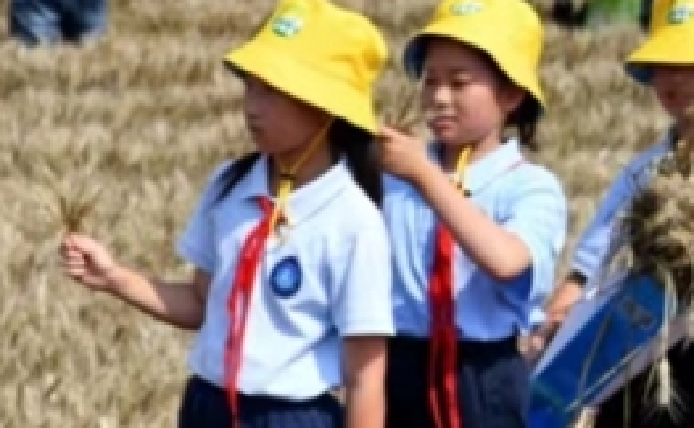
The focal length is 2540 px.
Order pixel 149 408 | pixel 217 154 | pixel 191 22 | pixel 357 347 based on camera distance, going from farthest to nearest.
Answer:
pixel 191 22, pixel 217 154, pixel 149 408, pixel 357 347

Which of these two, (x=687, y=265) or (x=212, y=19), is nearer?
(x=687, y=265)

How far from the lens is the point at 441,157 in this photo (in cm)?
552

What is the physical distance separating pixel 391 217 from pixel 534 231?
1.04ft

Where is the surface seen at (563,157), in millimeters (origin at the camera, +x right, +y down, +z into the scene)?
(945, -250, 11220)

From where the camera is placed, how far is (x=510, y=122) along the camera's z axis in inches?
226

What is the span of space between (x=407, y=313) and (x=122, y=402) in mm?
1912

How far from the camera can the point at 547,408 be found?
6.04 meters

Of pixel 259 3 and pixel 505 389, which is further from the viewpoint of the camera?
pixel 259 3

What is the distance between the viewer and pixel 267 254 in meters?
5.00

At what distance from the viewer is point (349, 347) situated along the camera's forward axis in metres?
4.98

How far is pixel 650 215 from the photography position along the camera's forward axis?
5.53 meters

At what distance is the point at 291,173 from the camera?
504 centimetres

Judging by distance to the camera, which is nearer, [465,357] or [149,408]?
[465,357]

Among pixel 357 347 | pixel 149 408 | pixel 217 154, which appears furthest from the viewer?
pixel 217 154

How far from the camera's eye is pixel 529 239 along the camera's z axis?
527 centimetres

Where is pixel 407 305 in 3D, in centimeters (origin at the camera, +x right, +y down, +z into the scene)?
(13, 19, 538)

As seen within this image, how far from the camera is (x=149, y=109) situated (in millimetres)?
12008

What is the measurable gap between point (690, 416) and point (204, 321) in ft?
4.71

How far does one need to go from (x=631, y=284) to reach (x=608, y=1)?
29.1ft

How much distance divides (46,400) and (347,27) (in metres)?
2.44

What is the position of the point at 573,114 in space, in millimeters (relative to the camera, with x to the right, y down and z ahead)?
(1077, -472, 12179)

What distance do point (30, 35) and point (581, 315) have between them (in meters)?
7.28
